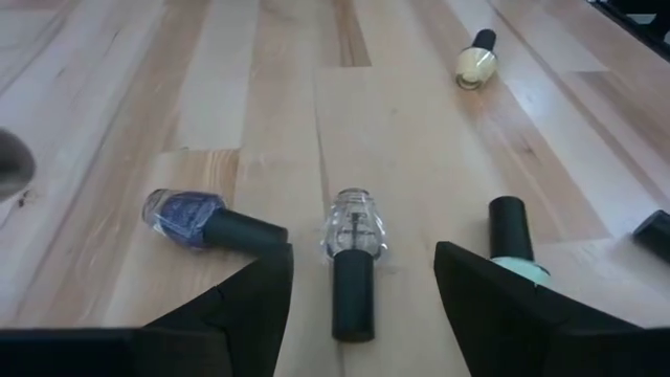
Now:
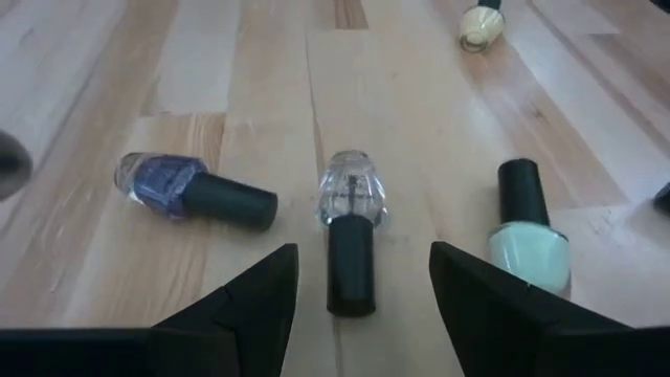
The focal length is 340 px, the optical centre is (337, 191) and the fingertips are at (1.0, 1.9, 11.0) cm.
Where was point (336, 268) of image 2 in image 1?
[340, 297]
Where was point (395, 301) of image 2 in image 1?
[393, 328]
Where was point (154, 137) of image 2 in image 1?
[175, 172]
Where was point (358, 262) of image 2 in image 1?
[360, 293]
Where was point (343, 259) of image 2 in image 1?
[347, 290]
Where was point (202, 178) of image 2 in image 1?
[221, 214]
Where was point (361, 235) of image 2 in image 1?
[363, 266]
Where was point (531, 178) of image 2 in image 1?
[518, 215]
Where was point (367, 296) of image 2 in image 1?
[368, 324]
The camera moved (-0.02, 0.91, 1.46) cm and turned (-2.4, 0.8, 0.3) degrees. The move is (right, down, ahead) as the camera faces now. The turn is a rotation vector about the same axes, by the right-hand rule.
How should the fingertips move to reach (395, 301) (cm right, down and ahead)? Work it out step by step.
In image 1: (393, 328)
Lens distortion: small, but the point shifts too little to triangulate reliably
Depth ≈ 11.7 cm
Right of the camera = (x - centre x) × depth / focal length = (395 - 337) × 11.7 / 340 = 2.0 cm
Down from the camera = (y - centre y) × depth / focal length = (301 - 191) × 11.7 / 340 = 3.8 cm
From the fingertips = (right, down, depth) - fingertips = (2.0, 3.8, 11.7) - (1.0, 1.9, 11.0) = (1.0, 1.9, 0.7) cm
If I closed now, would that point be between the fingertips? no
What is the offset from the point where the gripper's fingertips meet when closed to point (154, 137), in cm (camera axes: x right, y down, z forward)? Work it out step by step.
In image 1: (175, 172)
Lens distortion: small
With the camera's turn undone = (175, 172) rotated by (2.4, -0.8, -0.3) degrees = (168, 158)
Disparity in y = 158 - 137 = 21 px
Pixels from centre = 158 - 191 = -33 px
Depth = (focal length × move down - pixels from centre × move ahead) / disparity = (340 × 0.91 - (-33) × 1.46) / 21 = (309.4 - (-48.18)) / 21 = 357.58 / 21 = 17.0 cm
Right of the camera = (x - centre x) × depth / focal length = (154 - 337) × 17.0 / 340 = -9.2 cm
Down from the camera = (y - centre y) × depth / focal length = (137 - 191) × 17.0 / 340 = -2.7 cm
From the fingertips = (right, down, depth) - fingertips = (-9.2, -2.7, 17.0) - (1.0, 1.9, 11.0) = (-10.2, -4.6, 6.0) cm
If I closed now, would that point be between the fingertips? no
